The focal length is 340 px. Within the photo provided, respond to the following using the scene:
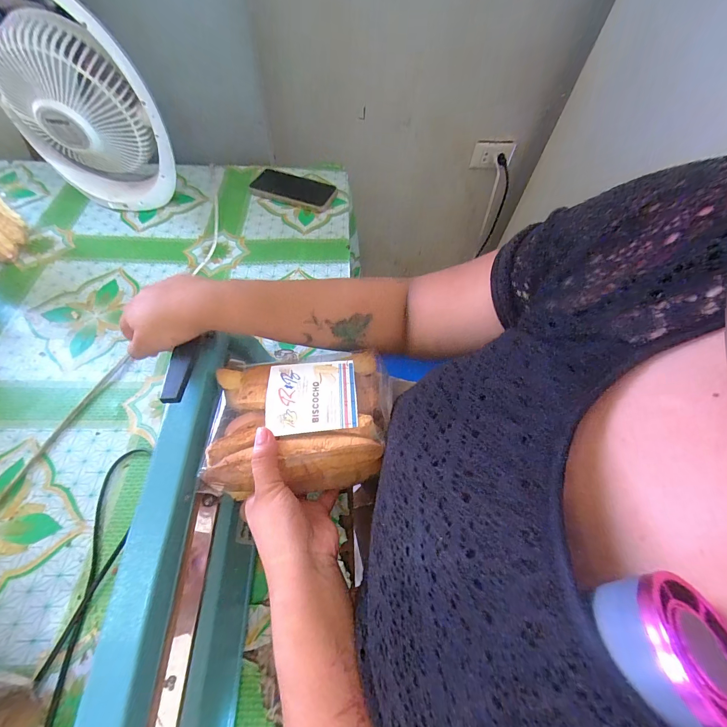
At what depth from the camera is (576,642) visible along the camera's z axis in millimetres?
107

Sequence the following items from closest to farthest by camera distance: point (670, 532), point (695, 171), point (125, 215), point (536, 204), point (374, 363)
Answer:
point (670, 532) → point (695, 171) → point (374, 363) → point (125, 215) → point (536, 204)

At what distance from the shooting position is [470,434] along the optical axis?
0.630 ft

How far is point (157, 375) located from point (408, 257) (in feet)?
3.873

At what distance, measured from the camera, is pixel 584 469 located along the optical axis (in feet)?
0.519

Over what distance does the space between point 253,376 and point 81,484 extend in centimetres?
26.6

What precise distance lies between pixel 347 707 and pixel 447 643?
0.273 feet

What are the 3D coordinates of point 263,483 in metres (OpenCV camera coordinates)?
(-0.074, 0.088, 0.250)

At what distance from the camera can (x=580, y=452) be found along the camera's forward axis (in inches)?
6.37

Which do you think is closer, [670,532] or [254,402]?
[670,532]

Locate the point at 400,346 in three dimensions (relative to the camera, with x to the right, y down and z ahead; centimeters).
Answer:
(3.8, -1.7, 34.8)

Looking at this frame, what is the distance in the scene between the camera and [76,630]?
0.319 metres

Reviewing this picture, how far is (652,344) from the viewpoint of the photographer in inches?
6.11

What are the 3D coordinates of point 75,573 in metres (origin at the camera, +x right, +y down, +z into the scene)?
(-0.290, 0.212, 0.343)

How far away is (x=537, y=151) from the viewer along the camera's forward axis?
94.7 centimetres

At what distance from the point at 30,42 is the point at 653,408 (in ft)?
2.442

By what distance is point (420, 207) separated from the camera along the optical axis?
1.189 meters

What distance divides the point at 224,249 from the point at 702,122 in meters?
1.077

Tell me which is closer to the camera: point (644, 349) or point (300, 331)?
point (644, 349)

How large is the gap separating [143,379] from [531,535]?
48.7cm

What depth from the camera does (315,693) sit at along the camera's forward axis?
0.628ft

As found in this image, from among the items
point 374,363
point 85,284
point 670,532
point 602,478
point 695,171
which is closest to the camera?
point 670,532
